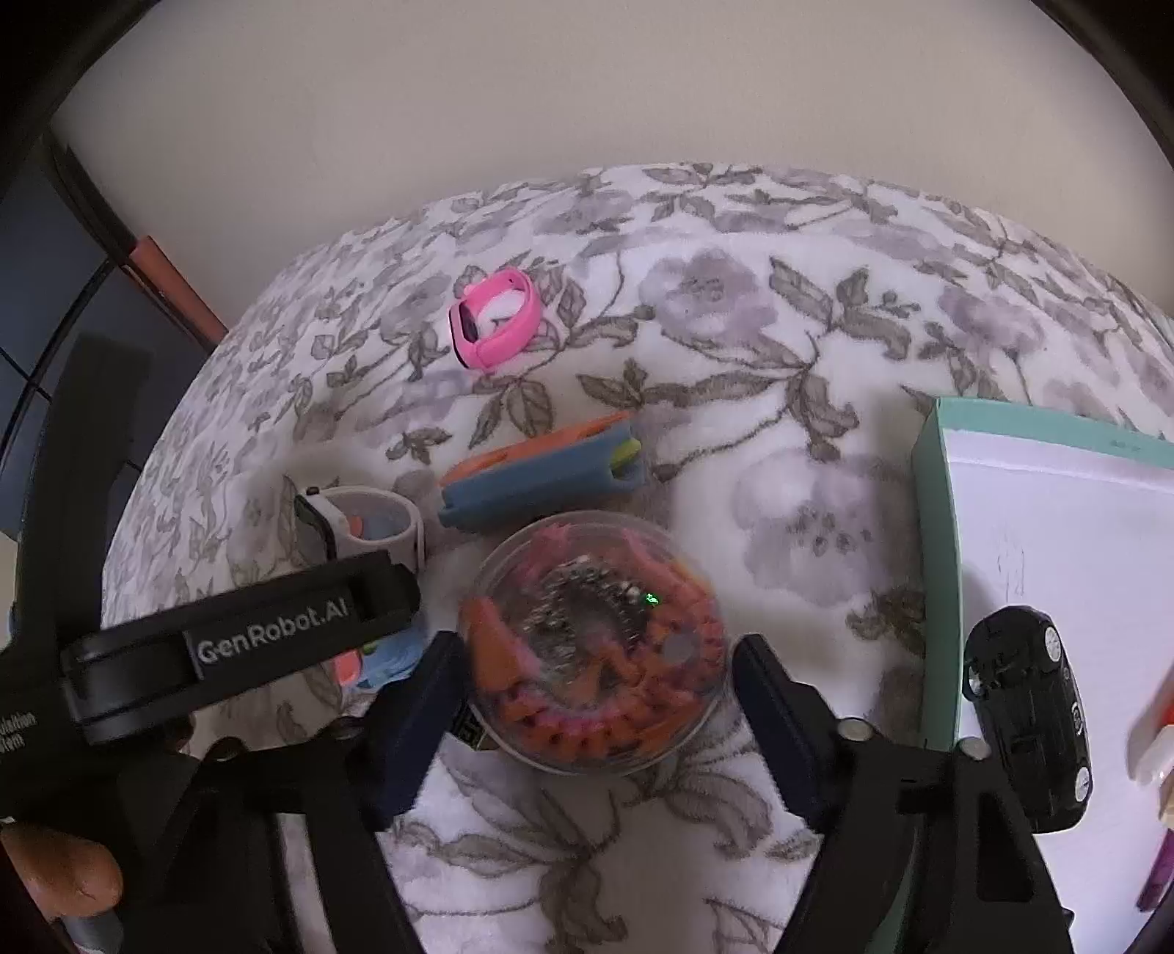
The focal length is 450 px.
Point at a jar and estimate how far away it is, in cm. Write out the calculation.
Position in the image: (596, 646)
Edge pixels: (471, 667), (720, 619)
Size in pixels = √((720 - 471)² + (667 - 619)²) = 254 px
Physical size ≈ 6.4 cm
Depth = focal length · physical size / size in pixels = 450 · 6.4 / 254 = 11.3 cm
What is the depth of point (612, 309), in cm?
21.0
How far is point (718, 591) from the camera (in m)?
0.138
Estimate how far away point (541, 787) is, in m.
0.126
